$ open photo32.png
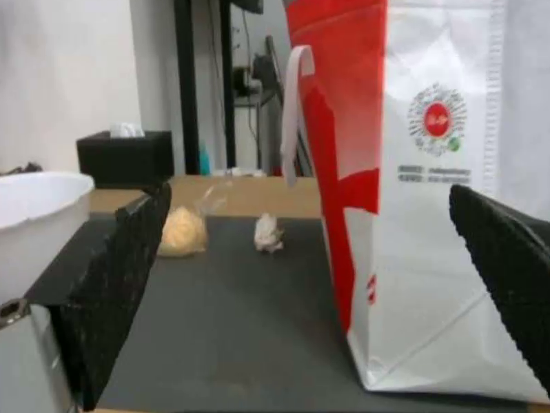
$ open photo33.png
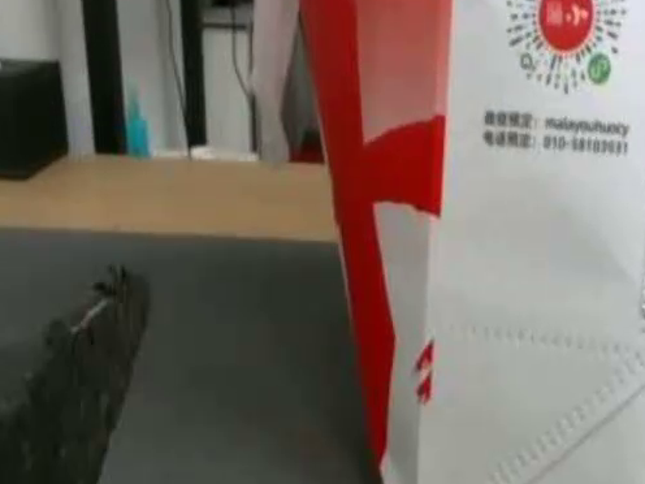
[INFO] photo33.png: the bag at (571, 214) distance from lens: 25 centimetres.
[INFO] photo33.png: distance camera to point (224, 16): 191 centimetres.
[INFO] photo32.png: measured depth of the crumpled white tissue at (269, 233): 54 centimetres.
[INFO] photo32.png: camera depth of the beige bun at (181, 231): 54 centimetres.
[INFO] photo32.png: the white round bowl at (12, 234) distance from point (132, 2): 63 centimetres.
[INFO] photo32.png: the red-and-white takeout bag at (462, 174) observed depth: 27 centimetres.
